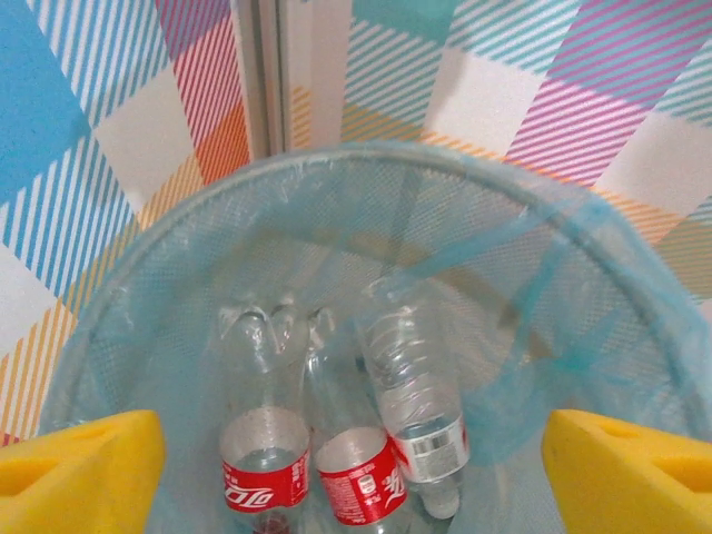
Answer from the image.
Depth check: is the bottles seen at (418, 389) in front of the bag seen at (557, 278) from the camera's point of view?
no

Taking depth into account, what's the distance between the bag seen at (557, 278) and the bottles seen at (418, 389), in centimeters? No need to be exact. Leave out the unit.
13

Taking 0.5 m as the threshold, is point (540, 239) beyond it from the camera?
no

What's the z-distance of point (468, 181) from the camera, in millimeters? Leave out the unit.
243

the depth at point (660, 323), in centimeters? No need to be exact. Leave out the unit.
19

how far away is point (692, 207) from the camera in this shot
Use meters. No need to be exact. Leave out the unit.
0.40

